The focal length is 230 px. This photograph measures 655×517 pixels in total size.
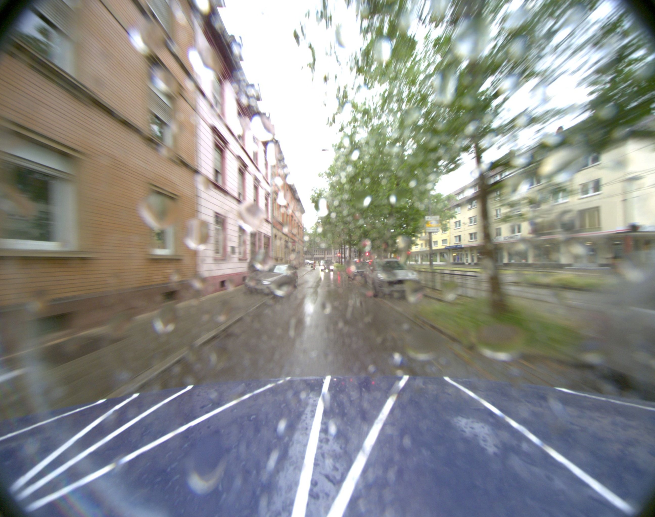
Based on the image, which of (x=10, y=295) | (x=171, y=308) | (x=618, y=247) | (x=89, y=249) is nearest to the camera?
(x=10, y=295)

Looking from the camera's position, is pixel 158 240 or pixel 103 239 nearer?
pixel 103 239

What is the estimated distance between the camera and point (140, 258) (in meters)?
5.94

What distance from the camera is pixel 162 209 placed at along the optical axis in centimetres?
699

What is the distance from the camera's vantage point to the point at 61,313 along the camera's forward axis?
159 inches

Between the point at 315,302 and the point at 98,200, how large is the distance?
6.67 metres

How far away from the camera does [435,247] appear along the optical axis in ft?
173

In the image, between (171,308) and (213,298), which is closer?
(171,308)

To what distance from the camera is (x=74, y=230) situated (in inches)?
172

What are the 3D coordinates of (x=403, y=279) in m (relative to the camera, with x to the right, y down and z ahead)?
(2.78, 0.67, 8.58)

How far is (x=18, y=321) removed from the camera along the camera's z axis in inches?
137

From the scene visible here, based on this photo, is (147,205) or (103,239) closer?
(103,239)

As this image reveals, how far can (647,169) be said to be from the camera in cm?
1915

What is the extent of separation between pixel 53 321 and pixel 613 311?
725cm

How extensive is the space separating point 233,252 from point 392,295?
8134 millimetres

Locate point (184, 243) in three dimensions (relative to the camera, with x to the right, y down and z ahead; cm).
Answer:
(-491, -59, 784)

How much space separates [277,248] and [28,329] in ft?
64.1

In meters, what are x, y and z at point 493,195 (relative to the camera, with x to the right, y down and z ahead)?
(3.27, -1.31, 4.57)

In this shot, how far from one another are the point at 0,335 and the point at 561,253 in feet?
119

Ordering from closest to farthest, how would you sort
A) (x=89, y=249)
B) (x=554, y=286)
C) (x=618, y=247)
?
(x=89, y=249) → (x=554, y=286) → (x=618, y=247)

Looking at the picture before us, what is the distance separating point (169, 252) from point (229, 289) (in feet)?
13.7

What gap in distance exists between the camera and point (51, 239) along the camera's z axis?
171 inches

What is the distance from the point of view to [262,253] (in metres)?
17.4
